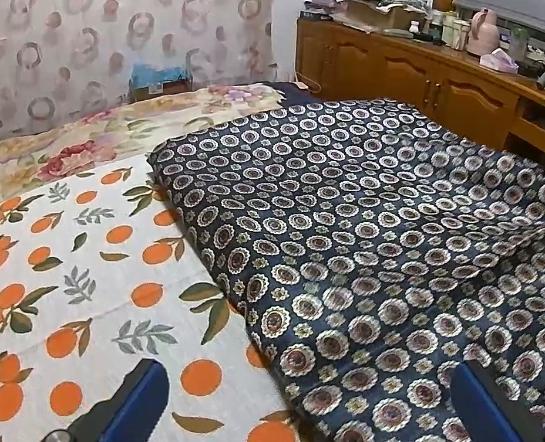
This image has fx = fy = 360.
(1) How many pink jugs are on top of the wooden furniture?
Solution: One
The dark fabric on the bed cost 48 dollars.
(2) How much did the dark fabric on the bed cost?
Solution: 48 dollars
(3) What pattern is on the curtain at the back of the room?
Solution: Circles and rings
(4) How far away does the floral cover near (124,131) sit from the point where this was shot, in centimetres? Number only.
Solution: 112.7
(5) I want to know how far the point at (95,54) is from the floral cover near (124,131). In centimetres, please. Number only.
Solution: 93.5
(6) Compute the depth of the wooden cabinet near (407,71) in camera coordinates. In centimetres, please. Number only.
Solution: 144.5
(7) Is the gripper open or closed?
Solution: The gripper is open, with its two fingers spread apart.
